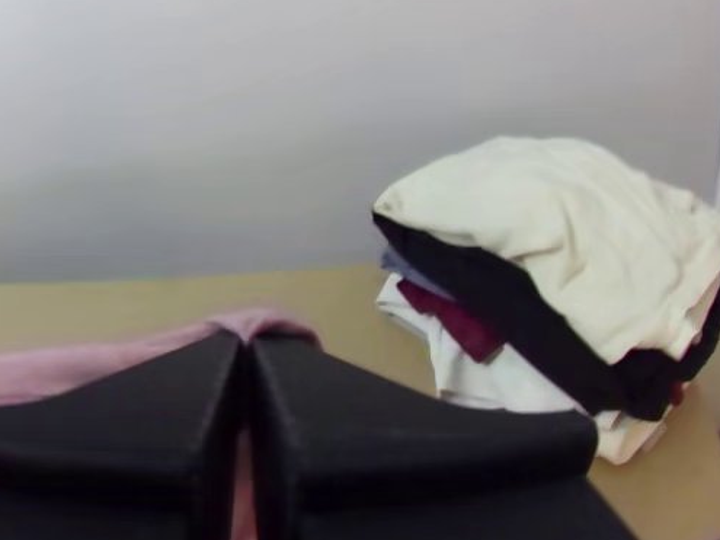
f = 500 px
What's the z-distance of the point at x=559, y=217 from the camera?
13.9 in
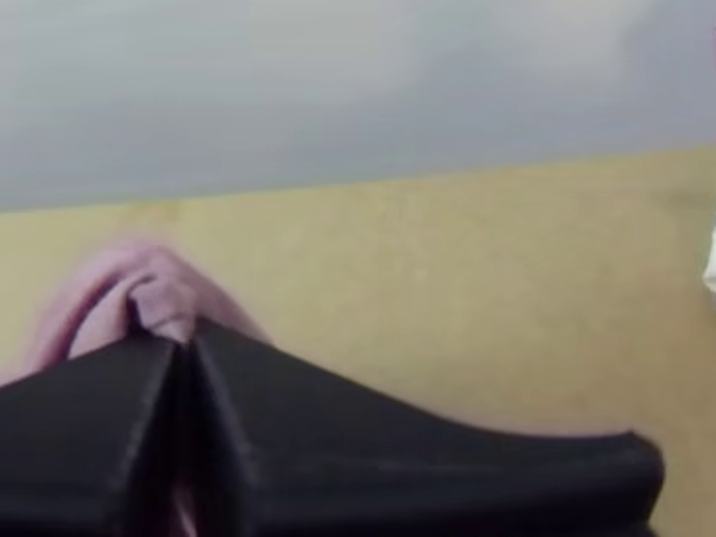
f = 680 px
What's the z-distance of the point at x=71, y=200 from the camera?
20.8 in
